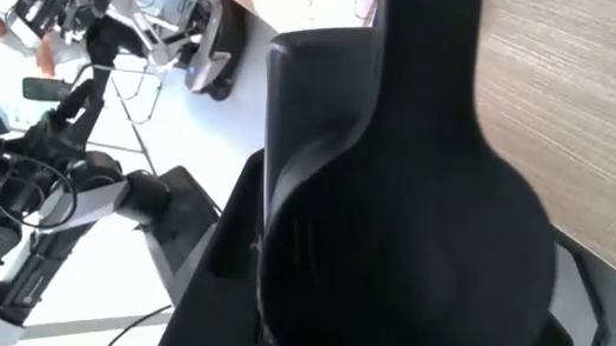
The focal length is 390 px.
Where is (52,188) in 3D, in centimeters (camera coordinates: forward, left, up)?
(51.7, 35.1, -2.2)

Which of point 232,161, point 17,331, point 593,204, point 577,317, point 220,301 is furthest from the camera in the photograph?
point 232,161

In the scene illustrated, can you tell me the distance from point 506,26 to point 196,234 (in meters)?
0.468

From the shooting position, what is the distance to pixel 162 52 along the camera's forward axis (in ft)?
6.070

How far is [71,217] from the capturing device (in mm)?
498

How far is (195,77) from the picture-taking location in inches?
73.58

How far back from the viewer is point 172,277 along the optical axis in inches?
20.89

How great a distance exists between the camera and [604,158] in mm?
340

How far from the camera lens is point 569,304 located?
3.170ft

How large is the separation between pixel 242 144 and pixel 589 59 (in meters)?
1.617

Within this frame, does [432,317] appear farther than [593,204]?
No

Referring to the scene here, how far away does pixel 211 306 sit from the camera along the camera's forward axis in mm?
75

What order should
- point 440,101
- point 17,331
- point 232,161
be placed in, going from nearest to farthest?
point 440,101 < point 17,331 < point 232,161

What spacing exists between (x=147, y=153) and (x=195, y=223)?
90.70 inches

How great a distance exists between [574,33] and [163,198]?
54.5 cm

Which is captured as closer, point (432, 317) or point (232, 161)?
point (432, 317)

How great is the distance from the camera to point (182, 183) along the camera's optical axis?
1.983 feet

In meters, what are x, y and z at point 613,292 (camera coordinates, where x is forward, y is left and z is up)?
(0.913, -0.729, -0.286)

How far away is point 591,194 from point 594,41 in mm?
144

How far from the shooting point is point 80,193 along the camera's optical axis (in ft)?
1.656

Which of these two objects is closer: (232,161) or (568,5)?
(568,5)

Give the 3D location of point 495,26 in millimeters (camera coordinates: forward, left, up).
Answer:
(431, -210, 163)

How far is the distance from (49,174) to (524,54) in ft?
1.980
